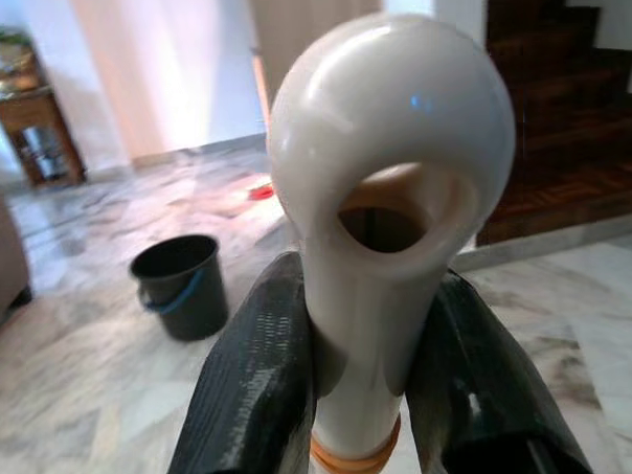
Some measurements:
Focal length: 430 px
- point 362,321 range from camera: 6 centimeters.
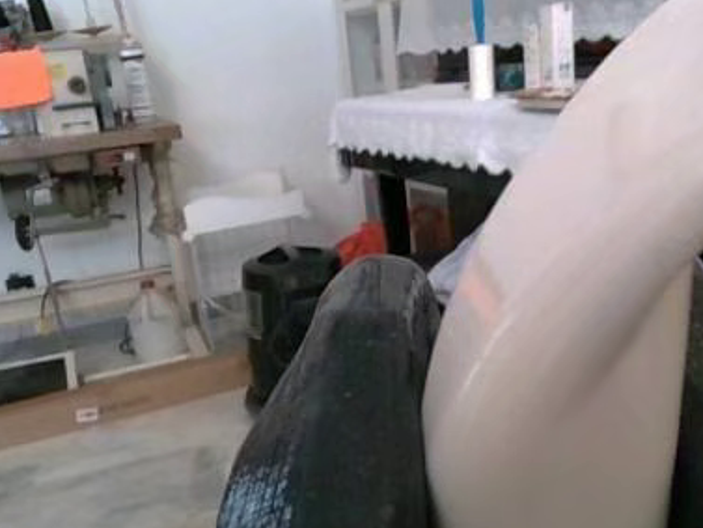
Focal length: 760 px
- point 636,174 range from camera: 8 centimeters.
